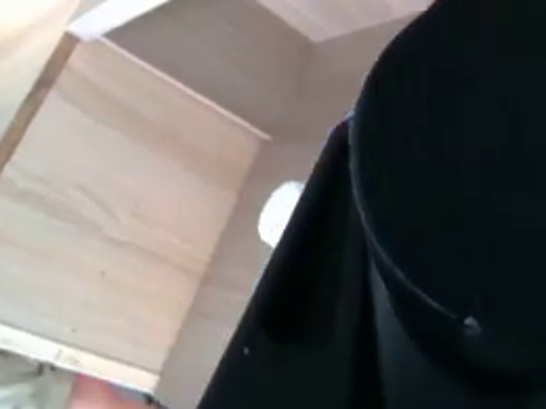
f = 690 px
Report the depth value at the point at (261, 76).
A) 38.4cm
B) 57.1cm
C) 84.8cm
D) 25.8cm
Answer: C) 84.8cm
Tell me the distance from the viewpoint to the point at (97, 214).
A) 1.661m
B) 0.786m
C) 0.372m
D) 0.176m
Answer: B) 0.786m
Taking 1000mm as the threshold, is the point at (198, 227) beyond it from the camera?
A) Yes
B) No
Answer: B) No
